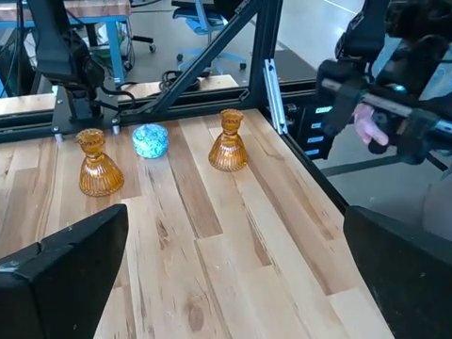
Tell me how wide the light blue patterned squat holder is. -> 60 mm.
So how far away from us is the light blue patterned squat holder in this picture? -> 534 mm.
